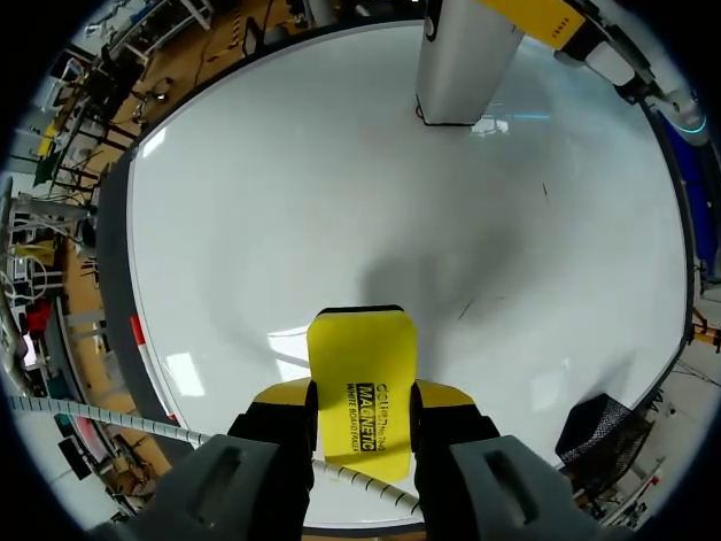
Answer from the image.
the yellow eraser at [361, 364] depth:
9.5 cm.
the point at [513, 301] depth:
16.1 cm.
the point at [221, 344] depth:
18.7 cm.
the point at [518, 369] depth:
16.0 cm.
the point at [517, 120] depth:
15.7 cm.
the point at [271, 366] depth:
18.2 cm.
